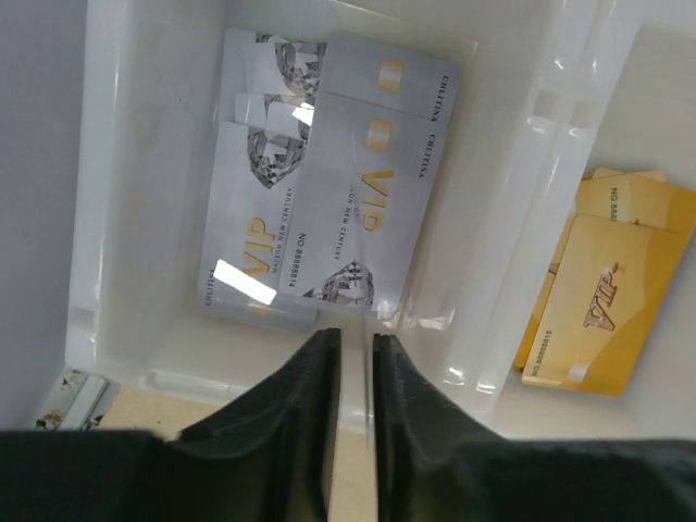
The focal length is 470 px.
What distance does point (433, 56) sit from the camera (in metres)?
0.182

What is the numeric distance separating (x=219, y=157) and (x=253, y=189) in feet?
0.061

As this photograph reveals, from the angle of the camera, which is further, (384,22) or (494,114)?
(384,22)

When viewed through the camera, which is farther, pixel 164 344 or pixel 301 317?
pixel 301 317

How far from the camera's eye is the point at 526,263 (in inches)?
5.20

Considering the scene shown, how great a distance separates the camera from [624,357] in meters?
0.216

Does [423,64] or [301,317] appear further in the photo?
[301,317]

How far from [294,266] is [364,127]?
0.067 m

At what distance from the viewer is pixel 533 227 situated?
12.9cm

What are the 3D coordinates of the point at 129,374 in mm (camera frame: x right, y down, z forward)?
(-76, 40, 169)

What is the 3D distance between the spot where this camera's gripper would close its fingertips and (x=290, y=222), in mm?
73

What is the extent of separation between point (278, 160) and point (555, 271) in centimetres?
13.0

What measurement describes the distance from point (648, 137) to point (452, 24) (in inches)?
3.73

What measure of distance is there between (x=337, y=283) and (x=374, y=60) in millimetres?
93

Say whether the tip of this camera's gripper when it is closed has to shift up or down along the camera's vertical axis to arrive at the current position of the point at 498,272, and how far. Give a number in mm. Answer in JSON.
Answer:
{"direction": "up", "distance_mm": 22}

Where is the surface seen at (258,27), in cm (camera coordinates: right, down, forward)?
(-3.4, -8.8, 18.0)

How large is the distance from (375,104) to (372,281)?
0.074 metres

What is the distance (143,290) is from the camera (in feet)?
0.541

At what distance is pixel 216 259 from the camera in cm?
20.8

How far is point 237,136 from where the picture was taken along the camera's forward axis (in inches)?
7.55

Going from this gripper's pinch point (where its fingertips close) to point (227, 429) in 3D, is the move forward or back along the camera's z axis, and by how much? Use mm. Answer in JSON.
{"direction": "back", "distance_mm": 73}

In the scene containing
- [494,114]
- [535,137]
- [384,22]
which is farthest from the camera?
[384,22]

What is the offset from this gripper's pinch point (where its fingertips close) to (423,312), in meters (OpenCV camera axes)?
(0.027, -0.005, 0.037)

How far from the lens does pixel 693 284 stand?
20.0 centimetres

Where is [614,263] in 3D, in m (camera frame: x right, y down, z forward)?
(0.120, 0.001, 0.202)

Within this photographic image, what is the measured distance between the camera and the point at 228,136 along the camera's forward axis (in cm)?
19.1

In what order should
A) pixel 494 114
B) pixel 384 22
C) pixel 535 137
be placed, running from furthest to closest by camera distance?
pixel 384 22, pixel 494 114, pixel 535 137
